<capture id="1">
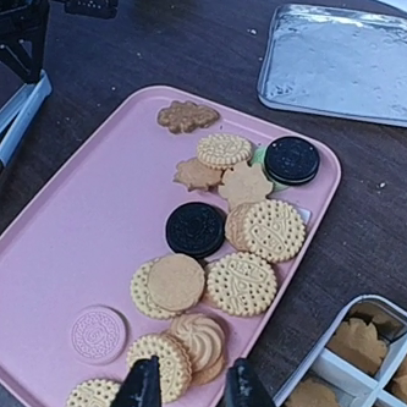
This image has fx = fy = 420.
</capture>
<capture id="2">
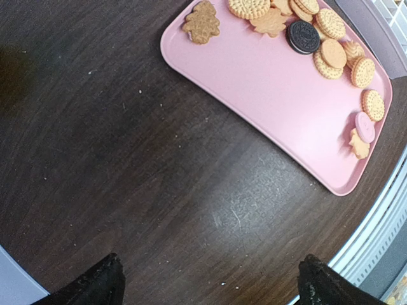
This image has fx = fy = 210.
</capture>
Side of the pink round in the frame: right.
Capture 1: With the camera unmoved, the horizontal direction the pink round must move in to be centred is right.
